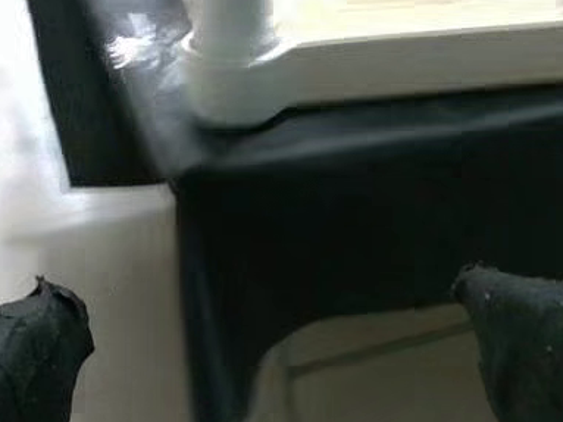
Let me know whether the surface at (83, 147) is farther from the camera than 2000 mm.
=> nope
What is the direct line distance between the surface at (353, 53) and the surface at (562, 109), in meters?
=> 0.123 m
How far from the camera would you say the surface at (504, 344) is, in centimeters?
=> 9.1 cm
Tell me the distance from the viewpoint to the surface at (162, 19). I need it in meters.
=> 0.472 m
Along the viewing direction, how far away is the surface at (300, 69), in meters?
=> 0.325 m
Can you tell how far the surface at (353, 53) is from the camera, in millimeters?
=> 332 mm
